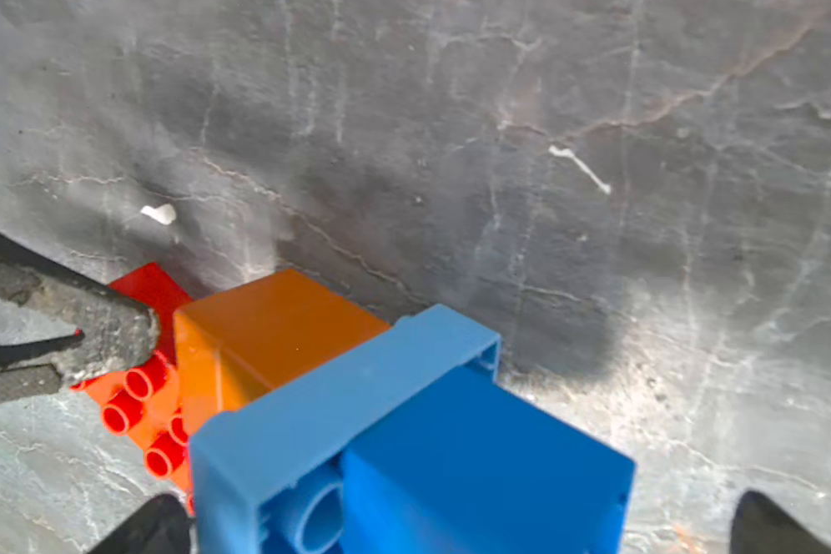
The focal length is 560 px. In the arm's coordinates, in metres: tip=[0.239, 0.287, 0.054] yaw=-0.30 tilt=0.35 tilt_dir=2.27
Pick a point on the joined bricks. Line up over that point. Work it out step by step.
Joined bricks: at (333, 397)
Spot straight below the gripper: (463, 520)
Offset right in the picture ~ -0.027 m
Offset up in the picture ~ 0.014 m
Picture right, in the arm's axes = (cos(yaw), sin(yaw)) = (cos(-0.30), sin(-0.30)) = (0.955, -0.296)
Picture up, in the arm's axes = (-sin(yaw), cos(yaw)) = (0.296, 0.955)
Move = offset right * picture right + offset up * picture up = -0.027 * (0.955, -0.296) + 0.014 * (0.296, 0.955) = (-0.022, 0.021) m
New position = tip + move = (0.239, 0.287) + (-0.022, 0.021) = (0.217, 0.308) m
Length of the move = sqrt((-0.022)**2 + 0.021**2) = 0.030 m
Already lined up (within 0.02 m)? 0.030 >= 0.02, so no
